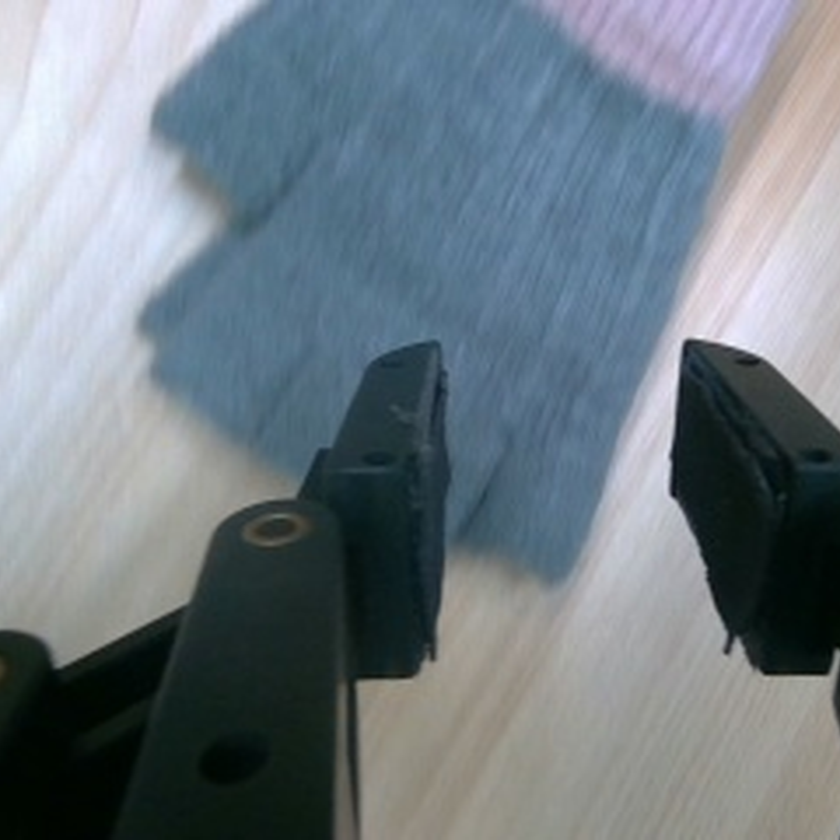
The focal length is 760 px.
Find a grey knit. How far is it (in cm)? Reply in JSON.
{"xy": [463, 183], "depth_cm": 15.7}
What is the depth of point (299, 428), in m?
0.154
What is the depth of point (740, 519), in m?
0.087
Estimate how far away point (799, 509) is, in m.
0.077
